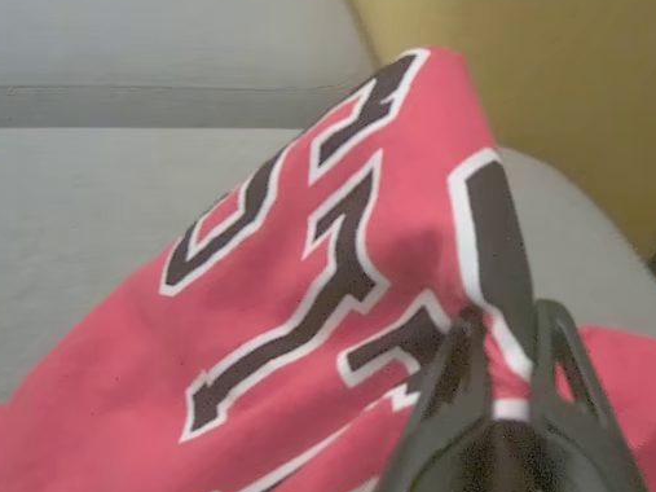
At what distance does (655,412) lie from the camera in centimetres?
19.8

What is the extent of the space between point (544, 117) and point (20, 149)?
1.238 feet

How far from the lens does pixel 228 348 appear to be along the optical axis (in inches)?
5.18

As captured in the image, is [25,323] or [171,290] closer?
[171,290]

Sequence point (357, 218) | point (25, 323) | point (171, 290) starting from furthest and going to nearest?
point (25, 323), point (171, 290), point (357, 218)

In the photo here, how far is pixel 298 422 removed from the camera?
0.11 metres

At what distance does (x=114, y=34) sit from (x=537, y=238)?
40.4cm

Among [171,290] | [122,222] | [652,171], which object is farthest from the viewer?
[652,171]

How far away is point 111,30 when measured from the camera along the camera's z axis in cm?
59.4

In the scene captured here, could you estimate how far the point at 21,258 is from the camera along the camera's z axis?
1.033 ft

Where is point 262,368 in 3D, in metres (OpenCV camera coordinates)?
(-0.012, 0.023, 0.124)

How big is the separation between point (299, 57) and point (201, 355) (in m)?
0.51

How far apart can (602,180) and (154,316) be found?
0.52 m

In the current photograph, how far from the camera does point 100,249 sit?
322 millimetres

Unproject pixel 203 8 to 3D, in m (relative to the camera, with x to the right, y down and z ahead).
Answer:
(-0.107, -0.216, 0.638)

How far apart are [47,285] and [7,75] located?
1.045 feet

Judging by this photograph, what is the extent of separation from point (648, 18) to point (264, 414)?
509mm

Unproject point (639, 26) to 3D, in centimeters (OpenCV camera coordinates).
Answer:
(25.3, -18.5, 49.1)

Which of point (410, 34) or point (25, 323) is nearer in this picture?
point (25, 323)

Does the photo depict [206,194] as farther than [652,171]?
No

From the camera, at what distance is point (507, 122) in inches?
21.32

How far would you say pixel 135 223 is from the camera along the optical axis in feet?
1.12

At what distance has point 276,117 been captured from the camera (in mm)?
588
